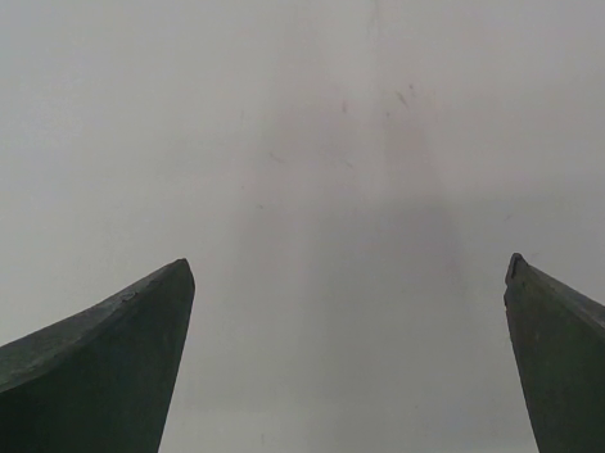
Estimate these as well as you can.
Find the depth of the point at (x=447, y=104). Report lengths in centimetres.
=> 28.7 centimetres
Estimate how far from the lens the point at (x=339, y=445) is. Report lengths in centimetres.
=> 20.9 centimetres
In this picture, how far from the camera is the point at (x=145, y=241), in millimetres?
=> 267 millimetres
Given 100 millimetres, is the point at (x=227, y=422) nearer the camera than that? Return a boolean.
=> false
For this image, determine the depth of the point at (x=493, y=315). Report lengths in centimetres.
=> 22.5 centimetres
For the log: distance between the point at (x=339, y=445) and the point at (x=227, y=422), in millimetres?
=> 44 millimetres
